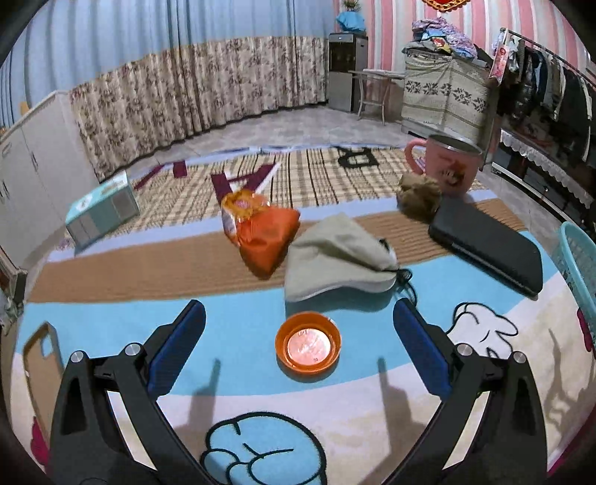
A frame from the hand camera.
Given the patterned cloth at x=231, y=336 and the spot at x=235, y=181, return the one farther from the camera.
The spot at x=235, y=181
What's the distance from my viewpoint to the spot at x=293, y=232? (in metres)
0.204 metres
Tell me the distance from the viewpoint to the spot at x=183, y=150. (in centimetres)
170.9 centimetres
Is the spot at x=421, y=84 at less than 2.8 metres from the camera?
Yes
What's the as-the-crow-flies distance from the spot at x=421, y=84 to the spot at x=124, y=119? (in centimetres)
257.5 centimetres
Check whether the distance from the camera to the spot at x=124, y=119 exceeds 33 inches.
Yes
